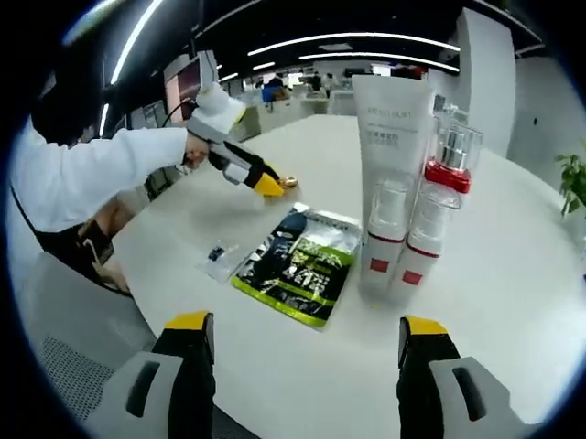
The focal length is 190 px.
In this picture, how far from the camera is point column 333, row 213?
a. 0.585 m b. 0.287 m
b
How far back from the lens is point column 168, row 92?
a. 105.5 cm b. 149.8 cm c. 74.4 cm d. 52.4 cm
d
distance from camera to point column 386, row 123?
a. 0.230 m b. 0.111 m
b
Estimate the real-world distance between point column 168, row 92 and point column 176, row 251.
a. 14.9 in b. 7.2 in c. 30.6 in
c
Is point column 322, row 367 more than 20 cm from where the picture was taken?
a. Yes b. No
b
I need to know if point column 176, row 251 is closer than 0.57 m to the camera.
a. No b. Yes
b
